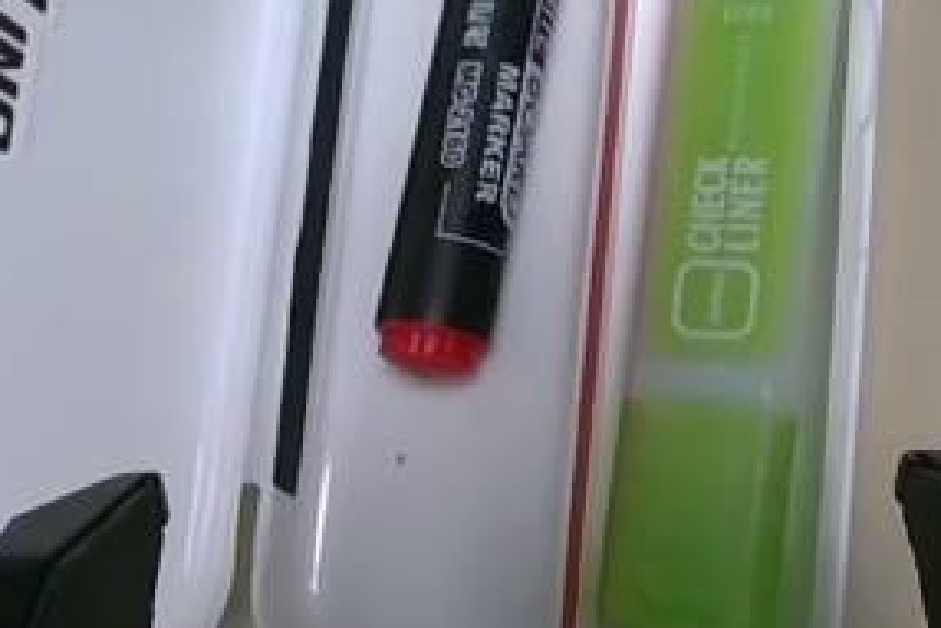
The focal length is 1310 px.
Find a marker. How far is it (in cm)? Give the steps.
Location: (468, 175)
Edge pixels: (446, 7), (552, 30)
Apparent size = √((552 − 446)² + (30 − 7)²) = 108 px
Physical size ≈ 1.7 cm
Distance from the camera = focal length × physical size ÷ apparent size = 1310 × 1.7 ÷ 108 = 20.6 cm
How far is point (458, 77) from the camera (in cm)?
19.7
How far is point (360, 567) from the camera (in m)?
0.20
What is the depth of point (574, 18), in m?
0.21
